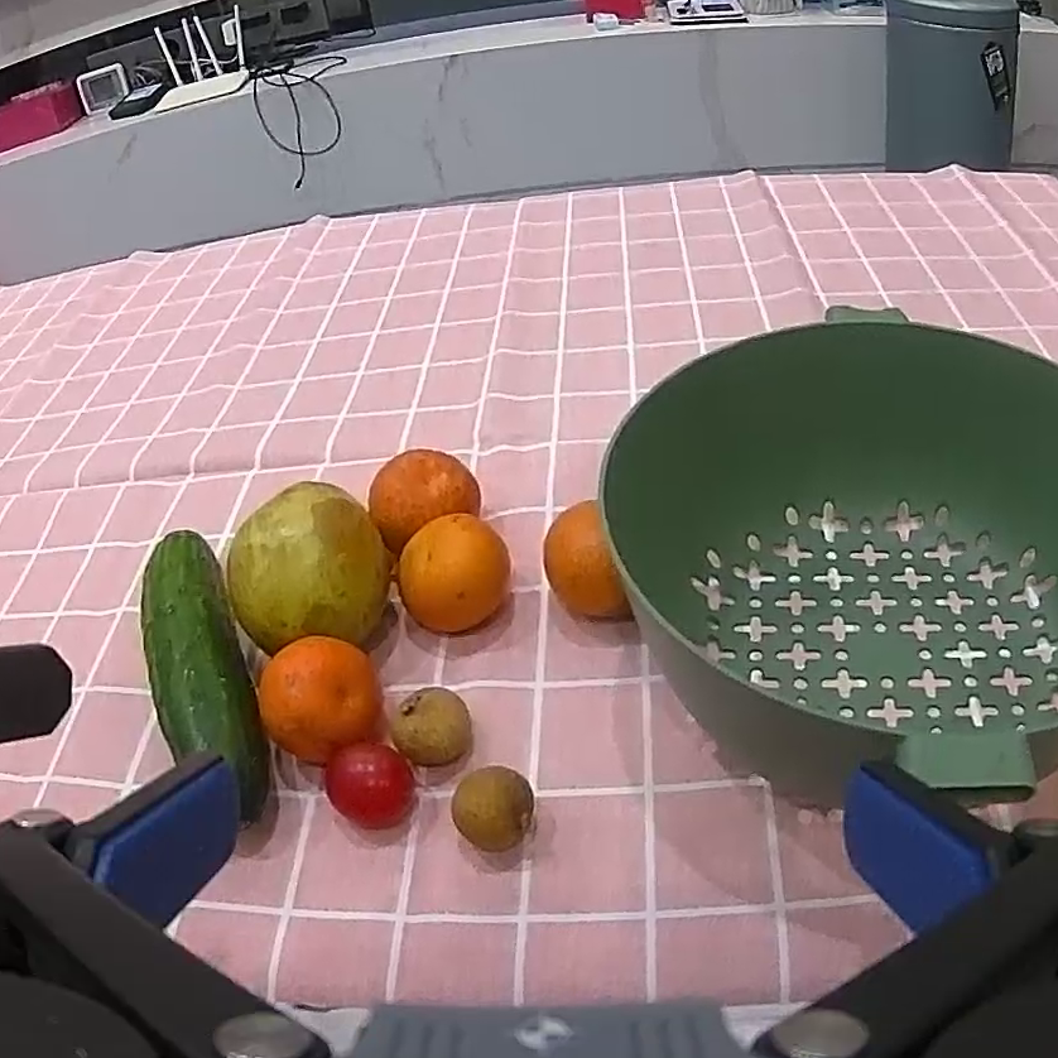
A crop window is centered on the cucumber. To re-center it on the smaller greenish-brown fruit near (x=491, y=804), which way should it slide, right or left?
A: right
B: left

A

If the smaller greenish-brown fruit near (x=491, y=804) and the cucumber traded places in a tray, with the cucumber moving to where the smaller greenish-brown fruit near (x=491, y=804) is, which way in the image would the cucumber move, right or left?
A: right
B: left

A

